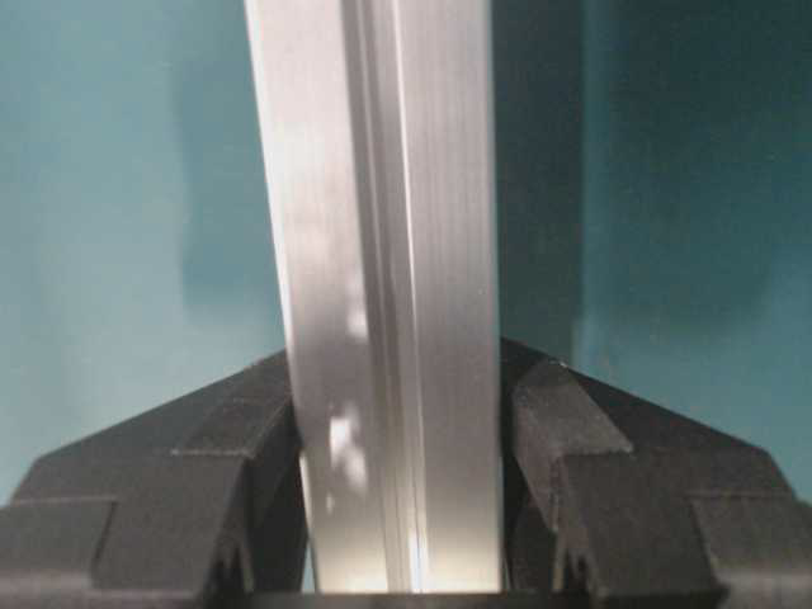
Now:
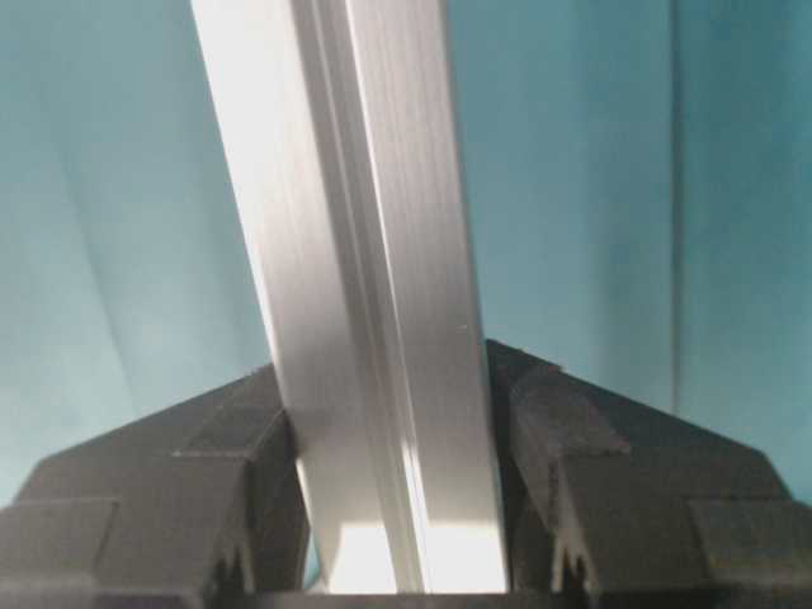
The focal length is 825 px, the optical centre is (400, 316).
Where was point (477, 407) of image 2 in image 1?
moved
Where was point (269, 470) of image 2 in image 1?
on the gripper
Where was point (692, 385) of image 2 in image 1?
out of view
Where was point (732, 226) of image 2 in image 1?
out of view
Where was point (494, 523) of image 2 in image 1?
moved
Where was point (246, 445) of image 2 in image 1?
on the gripper
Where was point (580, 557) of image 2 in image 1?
on the gripper
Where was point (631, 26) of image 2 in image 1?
out of view
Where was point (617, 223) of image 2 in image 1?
out of view
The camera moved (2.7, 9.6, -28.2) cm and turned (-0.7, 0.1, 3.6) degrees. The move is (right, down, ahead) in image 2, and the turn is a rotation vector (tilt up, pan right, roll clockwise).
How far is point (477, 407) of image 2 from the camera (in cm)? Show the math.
In image 1: it moved, so can't triangulate
Depth by eye ~ 11.6 cm
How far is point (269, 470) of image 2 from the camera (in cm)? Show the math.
In image 1: it moves with the camera, so can't triangulate
Depth by eye ~ 10.2 cm
